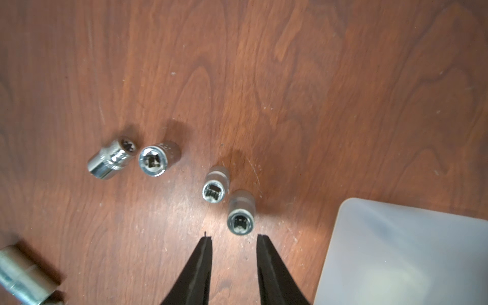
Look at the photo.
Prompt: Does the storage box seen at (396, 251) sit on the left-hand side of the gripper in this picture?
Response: no

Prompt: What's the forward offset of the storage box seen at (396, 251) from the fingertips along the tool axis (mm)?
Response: 15 millimeters

